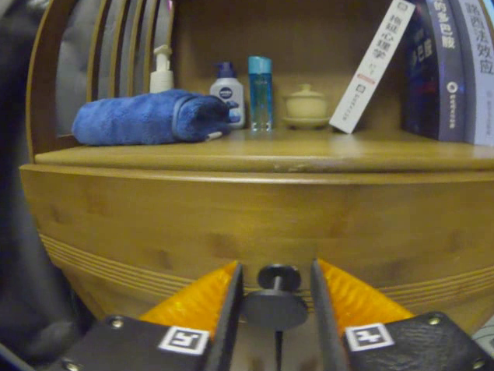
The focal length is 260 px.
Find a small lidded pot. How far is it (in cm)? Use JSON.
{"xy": [306, 105], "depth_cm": 38.5}
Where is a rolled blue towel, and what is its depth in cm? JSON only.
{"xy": [148, 119], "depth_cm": 22.1}
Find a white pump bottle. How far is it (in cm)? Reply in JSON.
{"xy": [161, 72], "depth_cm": 39.7}
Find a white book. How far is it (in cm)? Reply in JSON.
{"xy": [373, 65], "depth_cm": 29.6}
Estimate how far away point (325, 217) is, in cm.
15.0
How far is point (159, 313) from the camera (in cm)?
7.9
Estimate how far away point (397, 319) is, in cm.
7.4
